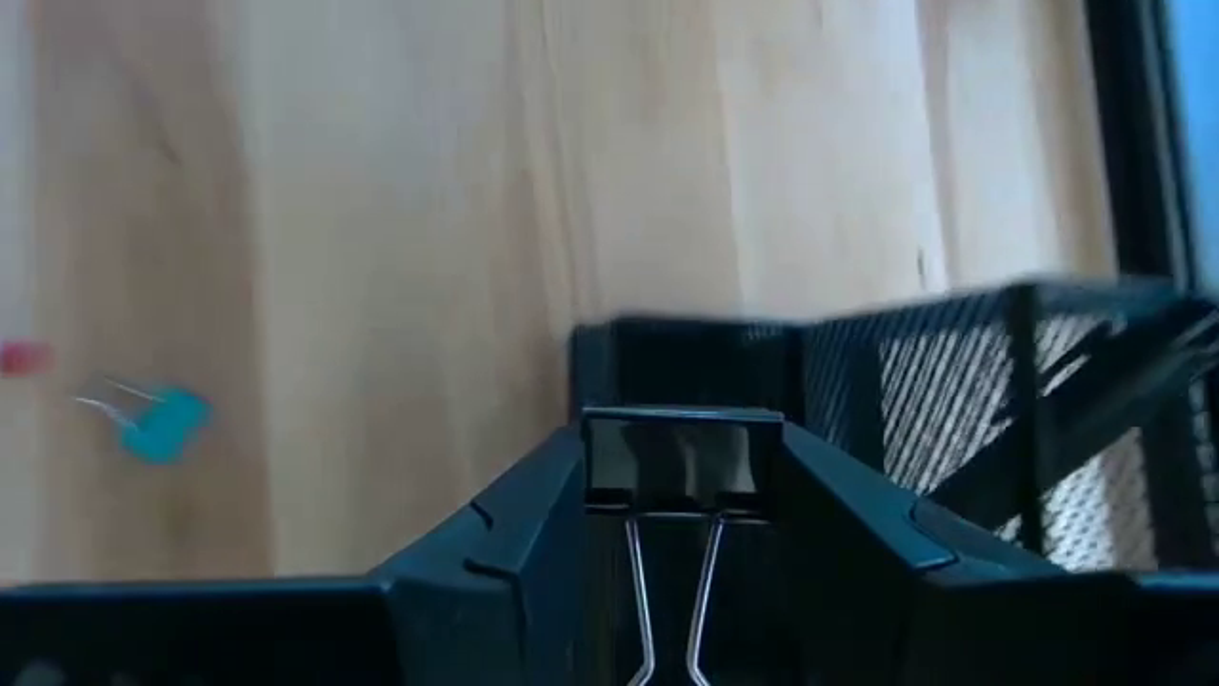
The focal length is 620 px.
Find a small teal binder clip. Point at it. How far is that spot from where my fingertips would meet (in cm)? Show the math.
Where the fingertips would meet: at (681, 449), depth ≈ 10.9 cm
Small teal binder clip: at (166, 416), depth ≈ 13.9 cm
Forward = object depth − fingertip depth = 13.9 − 10.9 = 3.0 cm
Right of the fingertips ≈ -11.3 cm
Down from the fingertips ≈ -0.2 cm
Distance = √(forward² + right² + down²) = √(3.0² + (-11.3)² + (-0.2)²) = 11.7 cm
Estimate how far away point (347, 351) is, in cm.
15.3
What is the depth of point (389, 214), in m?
0.158
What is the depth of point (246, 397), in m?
0.144
